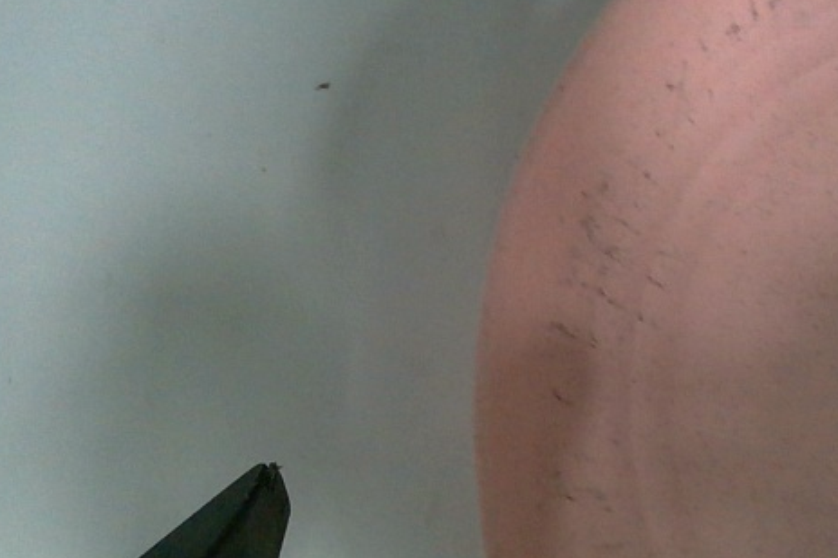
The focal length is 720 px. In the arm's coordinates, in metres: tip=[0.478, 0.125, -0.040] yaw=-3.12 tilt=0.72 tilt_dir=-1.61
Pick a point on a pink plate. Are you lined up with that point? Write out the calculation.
Pink plate: pixel (782, 277)
Where the gripper would land, going straight down: (533, 468)
Error right in the image: about 0.055 m
Error up in the image: about 0.041 m
Image right, in the arm's axes = (cos(yaw), sin(yaw)) = (cos(-3.12), sin(-3.12)) = (-1.000, -0.022)
Image up, in the arm's axes = (-sin(yaw), cos(yaw)) = (0.022, -1.000)
Move = error right * image right + error up * image up = 0.055 * (-1.000, -0.022) + 0.041 * (0.022, -1.000) = (-0.054, -0.042) m
New position = tip + move = (0.478, 0.125) + (-0.054, -0.042) = (0.424, 0.083) m
Distance to move = sqrt((-0.054)^2 + (-0.042)^2) = 0.068 m
Lined up (within 0.02 m)? 0.068 >= 0.02, so no
